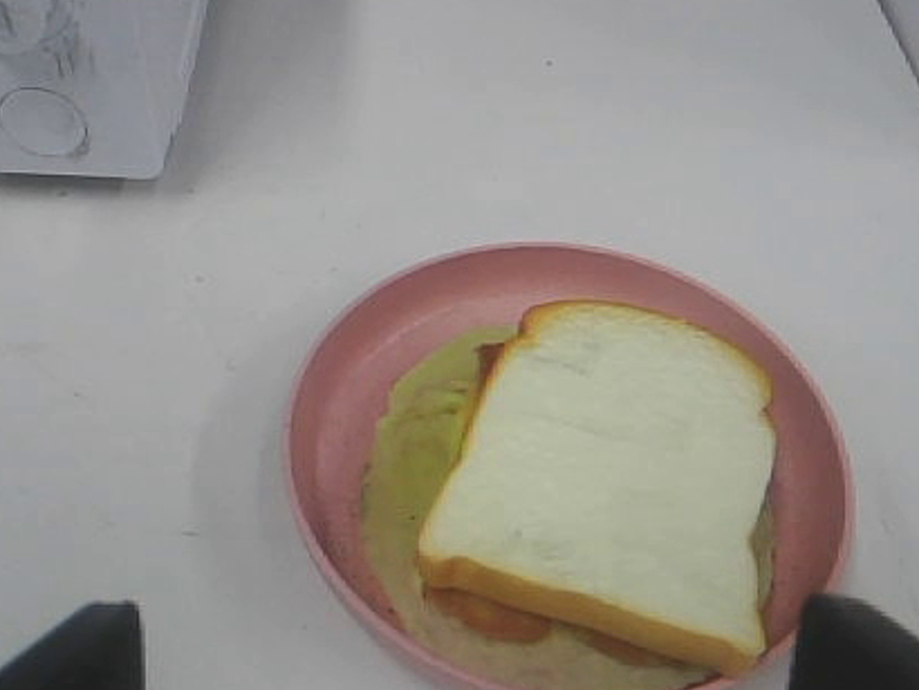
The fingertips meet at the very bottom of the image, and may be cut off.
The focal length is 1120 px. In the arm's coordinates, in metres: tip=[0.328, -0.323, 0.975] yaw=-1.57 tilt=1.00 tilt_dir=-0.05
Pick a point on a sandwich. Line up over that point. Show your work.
Sandwich: pixel (604, 478)
Going straight down, the gripper lands: below the image
Offset right in the image: about 0.068 m
Offset up in the image: about 0.151 m
Image right, in the arm's axes = (cos(yaw), sin(yaw)) = (cos(-1.57), sin(-1.57)) = (0.001, -1.000)
Image up, in the arm's axes = (-sin(yaw), cos(yaw)) = (1.000, 0.001)
Move = offset right * image right + offset up * image up = 0.068 * (0.001, -1.000) + 0.151 * (1.000, 0.001) = (0.151, -0.068) m
Goal = tip + move = (0.328, -0.323) + (0.151, -0.068) = (0.479, -0.391) m
Length of the move = sqrt(0.151^2 + (-0.068)^2) = 0.166 m
Lined up already (within 0.02 m)? 0.166 >= 0.02, so no
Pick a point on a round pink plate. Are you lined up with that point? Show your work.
Round pink plate: pixel (339, 377)
Going straight down, the gripper lands: below the image
Offset right in the image: about -0.023 m
Offset up in the image: about 0.218 m
Image right, in the arm's axes = (cos(yaw), sin(yaw)) = (cos(-1.57), sin(-1.57)) = (0.001, -1.000)
Image up, in the arm's axes = (-sin(yaw), cos(yaw)) = (1.000, 0.001)
Move = offset right * image right + offset up * image up = -0.023 * (0.001, -1.000) + 0.218 * (1.000, 0.001) = (0.218, 0.023) m
Goal = tip + move = (0.328, -0.323) + (0.218, 0.023) = (0.546, -0.300) m
Length of the move = sqrt(0.218^2 + 0.023^2) = 0.219 m
Lined up (within 0.02 m)? 0.219 >= 0.02, so no
